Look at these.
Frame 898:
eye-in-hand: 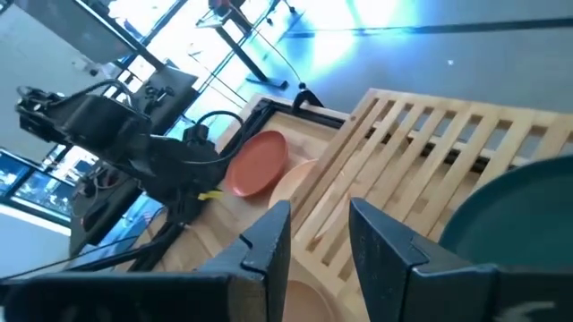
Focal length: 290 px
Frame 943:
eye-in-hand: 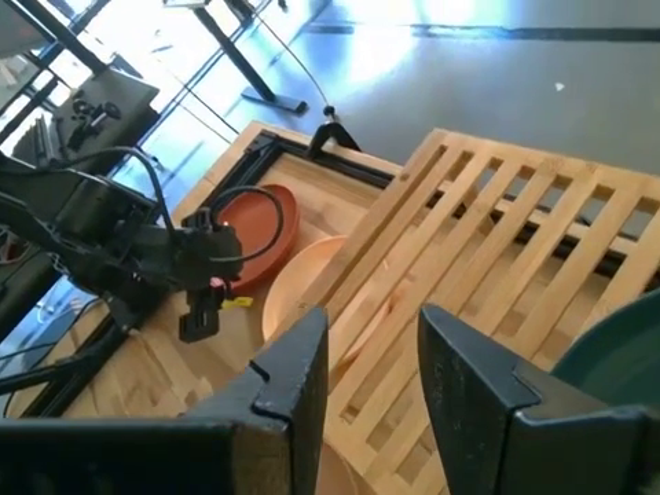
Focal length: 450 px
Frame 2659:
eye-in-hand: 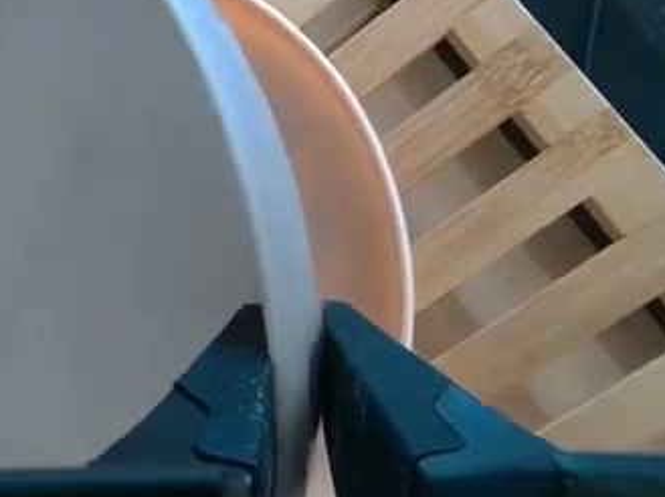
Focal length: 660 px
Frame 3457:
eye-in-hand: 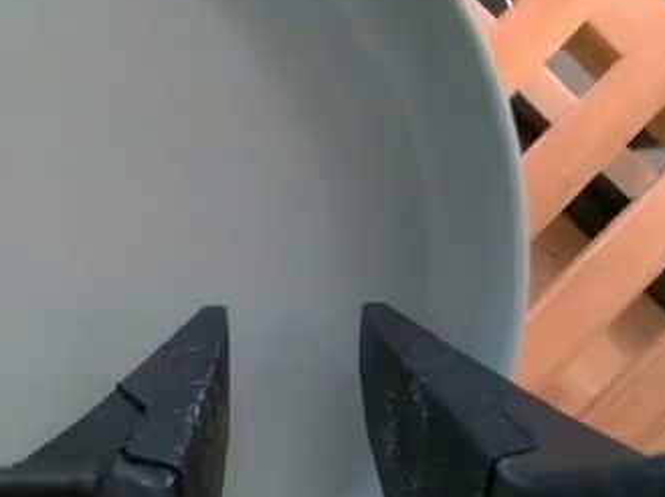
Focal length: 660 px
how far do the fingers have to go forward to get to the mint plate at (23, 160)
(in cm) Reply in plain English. Along where the gripper points, the separation between its tips and the mint plate at (23, 160) is 5.0cm.
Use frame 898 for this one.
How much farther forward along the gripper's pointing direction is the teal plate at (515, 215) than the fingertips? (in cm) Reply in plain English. For the fingertips to be even with the teal plate at (515, 215), the arm must advance 8.7cm.
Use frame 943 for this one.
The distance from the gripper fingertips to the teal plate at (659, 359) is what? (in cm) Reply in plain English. The teal plate at (659, 359) is located 16.1cm from the end effector's fingertips.
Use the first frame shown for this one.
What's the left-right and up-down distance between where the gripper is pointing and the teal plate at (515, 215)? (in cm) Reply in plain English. The gripper is lined up with the teal plate at (515, 215) once it moves 15.2cm right and 5.5cm down.
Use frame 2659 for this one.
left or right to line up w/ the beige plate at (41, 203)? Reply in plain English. The side of the gripper that the beige plate at (41, 203) is on is the left.
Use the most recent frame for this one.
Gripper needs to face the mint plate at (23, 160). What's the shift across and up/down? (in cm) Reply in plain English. The horizontal and vertical correction to target the mint plate at (23, 160) is 6.0cm left and 1.6cm up.
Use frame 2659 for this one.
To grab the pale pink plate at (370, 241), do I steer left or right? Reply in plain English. To bring the tool in line with the pale pink plate at (370, 241), nudge it right.
